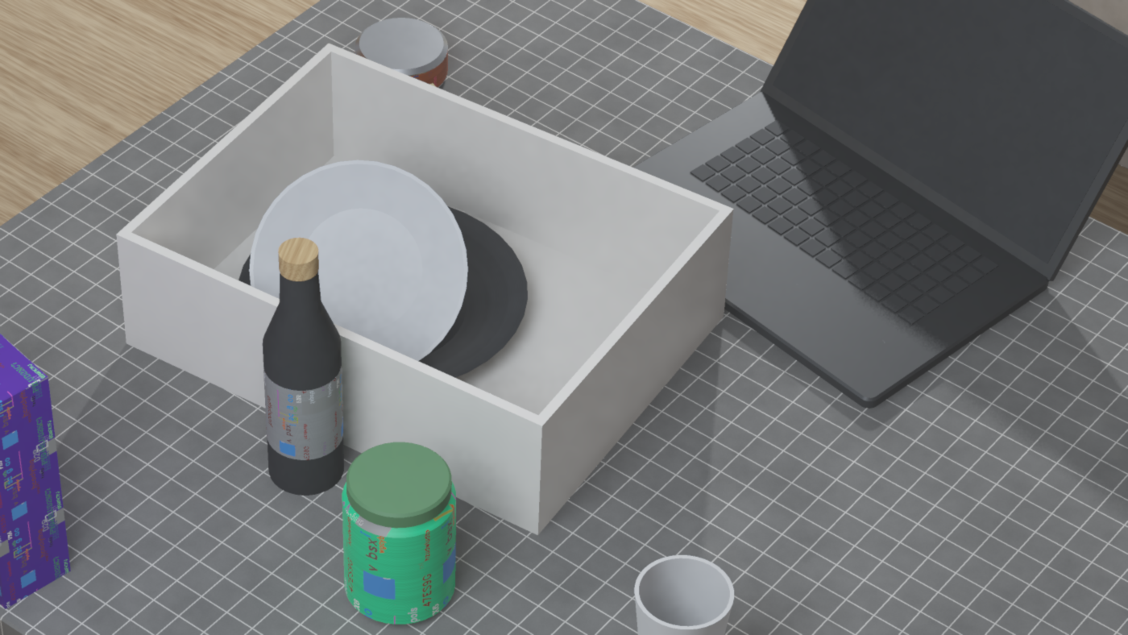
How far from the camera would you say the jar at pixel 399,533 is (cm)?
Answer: 221 cm
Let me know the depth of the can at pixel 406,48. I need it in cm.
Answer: 275 cm
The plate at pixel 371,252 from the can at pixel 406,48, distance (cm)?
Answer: 34 cm
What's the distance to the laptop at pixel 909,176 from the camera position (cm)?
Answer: 266 cm
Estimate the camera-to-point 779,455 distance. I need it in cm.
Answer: 243 cm
